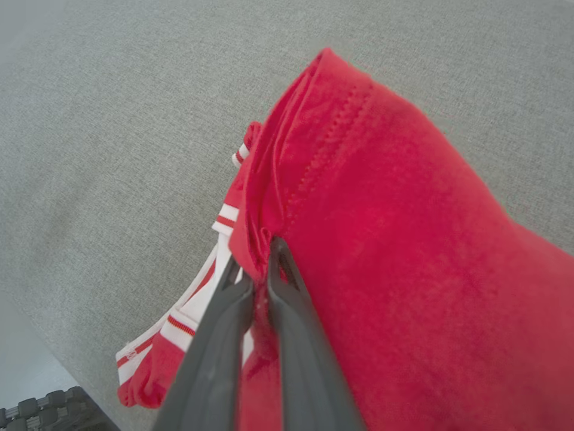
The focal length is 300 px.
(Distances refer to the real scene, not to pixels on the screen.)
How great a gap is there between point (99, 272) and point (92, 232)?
3.0cm

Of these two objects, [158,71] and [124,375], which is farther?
[158,71]

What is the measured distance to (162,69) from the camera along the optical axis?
236mm

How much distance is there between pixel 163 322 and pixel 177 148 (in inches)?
4.56

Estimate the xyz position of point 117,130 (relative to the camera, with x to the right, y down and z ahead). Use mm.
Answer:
(-131, -65, 219)

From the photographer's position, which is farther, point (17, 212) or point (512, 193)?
point (17, 212)

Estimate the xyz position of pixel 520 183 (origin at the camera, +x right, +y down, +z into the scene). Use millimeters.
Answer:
(129, -18, 166)

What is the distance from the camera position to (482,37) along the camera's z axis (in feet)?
0.707

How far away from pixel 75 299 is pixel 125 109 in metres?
0.146

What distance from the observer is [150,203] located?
0.193 metres

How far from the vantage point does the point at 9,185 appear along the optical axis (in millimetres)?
228

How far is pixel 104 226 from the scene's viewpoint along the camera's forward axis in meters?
0.196

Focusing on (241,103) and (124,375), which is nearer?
(124,375)

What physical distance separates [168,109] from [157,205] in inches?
3.06

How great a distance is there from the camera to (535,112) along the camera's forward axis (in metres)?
0.184

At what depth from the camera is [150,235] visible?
186 millimetres

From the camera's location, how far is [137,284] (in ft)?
0.592

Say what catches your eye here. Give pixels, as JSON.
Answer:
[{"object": "garment", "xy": [397, 239]}, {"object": "dark ridged wheel", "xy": [37, 409]}]
